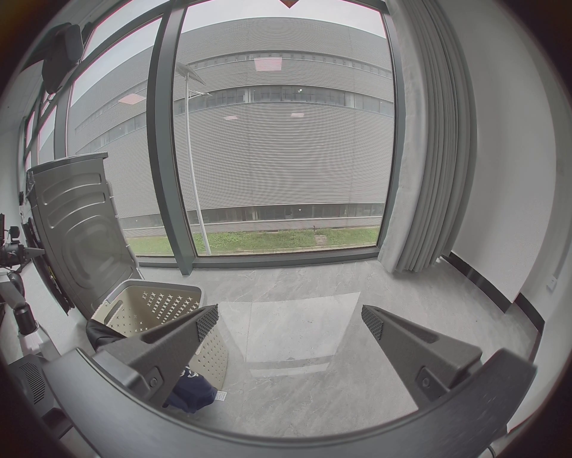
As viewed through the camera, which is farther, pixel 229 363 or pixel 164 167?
pixel 164 167

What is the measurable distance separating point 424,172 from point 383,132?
39.5 centimetres

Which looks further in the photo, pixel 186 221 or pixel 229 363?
pixel 186 221

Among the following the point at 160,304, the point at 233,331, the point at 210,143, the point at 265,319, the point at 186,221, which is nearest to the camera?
the point at 160,304

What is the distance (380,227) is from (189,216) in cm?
140.8

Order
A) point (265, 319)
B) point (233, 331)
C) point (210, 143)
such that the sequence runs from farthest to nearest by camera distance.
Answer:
1. point (210, 143)
2. point (265, 319)
3. point (233, 331)

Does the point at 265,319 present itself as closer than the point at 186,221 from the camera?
Yes

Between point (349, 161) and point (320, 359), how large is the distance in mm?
1059

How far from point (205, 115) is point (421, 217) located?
1.393m

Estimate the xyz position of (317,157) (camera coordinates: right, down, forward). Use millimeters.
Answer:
(185, -427, 872)

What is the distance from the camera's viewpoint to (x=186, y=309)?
450 millimetres

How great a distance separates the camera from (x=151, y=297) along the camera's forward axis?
0.425 metres

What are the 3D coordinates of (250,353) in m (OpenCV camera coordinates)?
(-0.144, 0.509, 0.520)

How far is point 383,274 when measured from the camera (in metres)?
0.928

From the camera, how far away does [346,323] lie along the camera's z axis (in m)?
0.638

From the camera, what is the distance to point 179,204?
34.27 inches

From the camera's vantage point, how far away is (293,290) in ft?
2.816

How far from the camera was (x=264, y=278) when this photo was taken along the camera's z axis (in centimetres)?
95.2

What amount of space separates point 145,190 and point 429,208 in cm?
182.4

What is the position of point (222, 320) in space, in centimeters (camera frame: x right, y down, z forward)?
(-31.3, 44.8, 66.2)

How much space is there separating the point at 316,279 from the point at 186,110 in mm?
1303

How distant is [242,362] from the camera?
1.579 feet

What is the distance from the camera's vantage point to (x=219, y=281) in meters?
0.918
